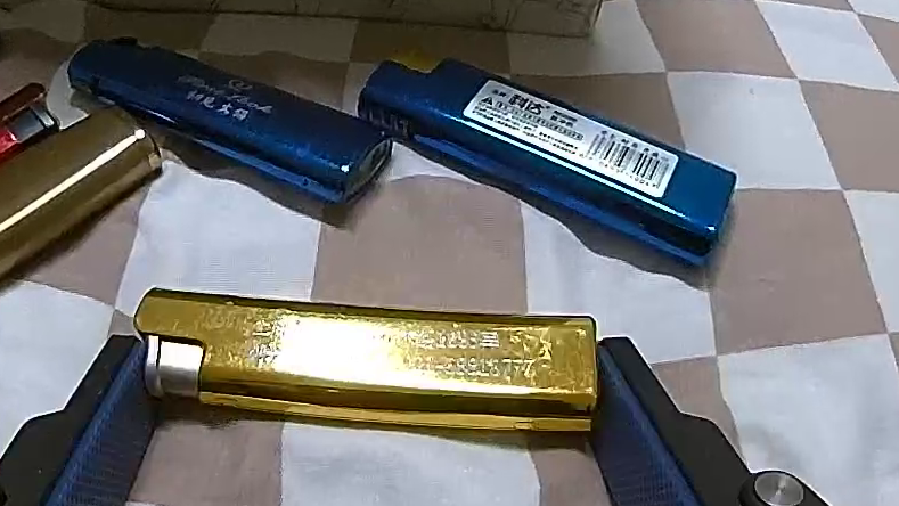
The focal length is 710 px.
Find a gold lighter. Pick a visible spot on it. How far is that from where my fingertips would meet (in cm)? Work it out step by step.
Where the fingertips would meet: pixel (378, 360), depth ≈ 12.9 cm
Gold lighter: pixel (400, 367), depth ≈ 10.5 cm
Forward = object depth - fingertip depth = 10.5 - 12.9 = -2.4 cm
Right of the fingertips ≈ 0.3 cm
Down from the fingertips ≈ -0.6 cm
Straight-line distance = √(forward² + right² + down²) = √((-2.4)² + 0.3² + (-0.6)²) = 2.5 cm
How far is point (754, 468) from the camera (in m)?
0.090
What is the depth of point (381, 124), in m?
0.143
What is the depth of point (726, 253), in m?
0.118
